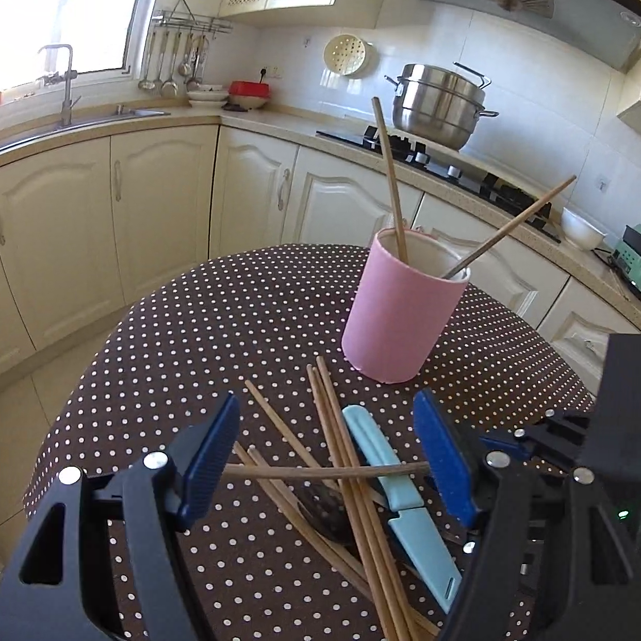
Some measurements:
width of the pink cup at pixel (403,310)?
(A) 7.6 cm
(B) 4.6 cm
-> A
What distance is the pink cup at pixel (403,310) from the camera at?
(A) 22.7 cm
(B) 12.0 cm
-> A
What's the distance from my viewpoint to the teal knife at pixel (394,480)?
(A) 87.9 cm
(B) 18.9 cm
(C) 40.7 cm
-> B
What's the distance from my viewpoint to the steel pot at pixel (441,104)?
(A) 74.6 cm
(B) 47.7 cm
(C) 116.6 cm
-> A
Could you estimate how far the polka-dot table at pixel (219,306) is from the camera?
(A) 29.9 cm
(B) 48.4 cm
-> A
